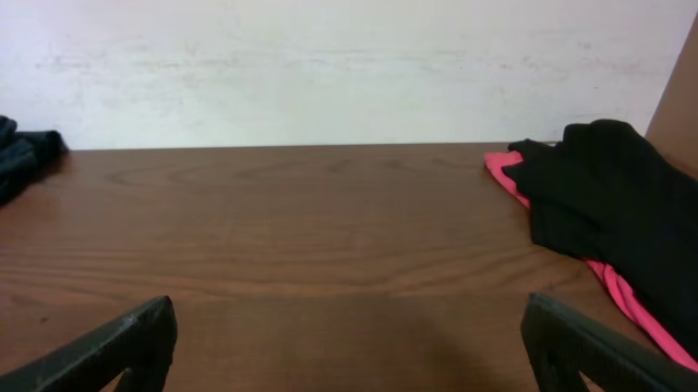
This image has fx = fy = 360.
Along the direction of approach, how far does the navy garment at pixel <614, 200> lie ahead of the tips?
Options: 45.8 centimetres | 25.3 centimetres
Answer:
25.3 centimetres
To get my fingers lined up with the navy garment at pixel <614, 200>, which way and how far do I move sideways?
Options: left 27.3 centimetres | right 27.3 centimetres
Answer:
right 27.3 centimetres
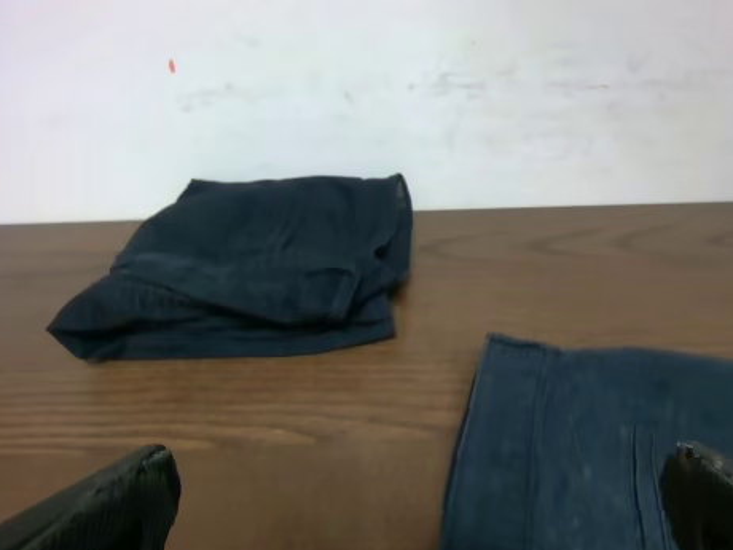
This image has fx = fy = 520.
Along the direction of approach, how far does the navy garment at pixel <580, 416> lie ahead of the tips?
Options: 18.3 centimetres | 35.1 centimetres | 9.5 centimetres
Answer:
18.3 centimetres
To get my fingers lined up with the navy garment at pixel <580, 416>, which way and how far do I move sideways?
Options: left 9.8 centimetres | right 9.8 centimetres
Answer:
right 9.8 centimetres
